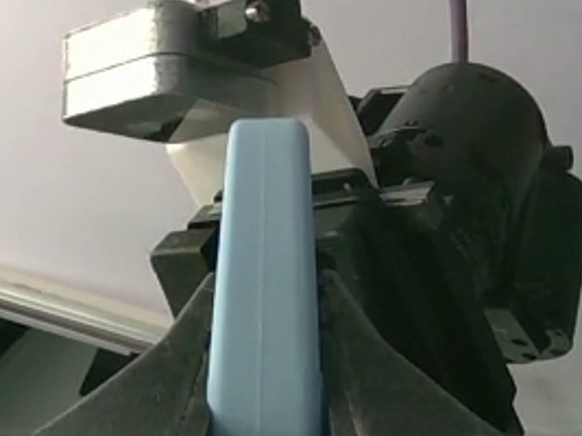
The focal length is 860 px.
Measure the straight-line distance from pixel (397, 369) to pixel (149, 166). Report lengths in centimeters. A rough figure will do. 84 centimeters
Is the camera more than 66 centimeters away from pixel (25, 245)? yes
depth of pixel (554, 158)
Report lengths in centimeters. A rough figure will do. 35 centimeters
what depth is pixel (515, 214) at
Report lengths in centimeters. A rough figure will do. 28 centimeters
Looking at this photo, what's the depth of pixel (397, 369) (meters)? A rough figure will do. 0.10 meters
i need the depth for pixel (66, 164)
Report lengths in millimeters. 947 millimeters
